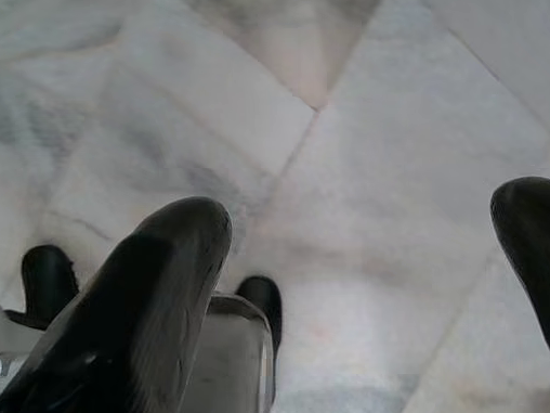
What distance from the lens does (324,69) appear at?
63.6 cm

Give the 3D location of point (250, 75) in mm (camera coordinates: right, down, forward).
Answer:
(-34, -189, 641)

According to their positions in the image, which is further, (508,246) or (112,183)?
(112,183)

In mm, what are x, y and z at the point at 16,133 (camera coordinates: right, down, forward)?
(-371, -104, 654)

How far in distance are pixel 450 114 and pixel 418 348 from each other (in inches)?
13.51

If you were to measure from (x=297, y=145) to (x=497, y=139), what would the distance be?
292mm

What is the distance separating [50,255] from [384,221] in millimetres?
477

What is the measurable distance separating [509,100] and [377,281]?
32.7 centimetres

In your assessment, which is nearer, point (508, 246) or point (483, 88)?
point (508, 246)

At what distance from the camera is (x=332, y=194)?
63.3 cm

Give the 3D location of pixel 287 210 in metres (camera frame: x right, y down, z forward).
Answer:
(0.019, 0.006, 0.635)

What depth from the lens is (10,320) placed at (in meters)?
0.441

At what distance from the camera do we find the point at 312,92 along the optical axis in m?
0.636

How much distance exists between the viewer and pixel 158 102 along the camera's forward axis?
2.119 feet

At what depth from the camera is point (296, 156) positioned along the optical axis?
0.636 m

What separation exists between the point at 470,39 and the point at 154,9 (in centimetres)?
46.2

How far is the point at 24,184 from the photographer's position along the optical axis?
0.651 m

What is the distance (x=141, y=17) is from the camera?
651mm

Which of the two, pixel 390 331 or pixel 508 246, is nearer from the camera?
pixel 508 246

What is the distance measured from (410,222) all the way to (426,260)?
5.9cm

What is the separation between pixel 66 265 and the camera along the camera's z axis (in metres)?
0.642
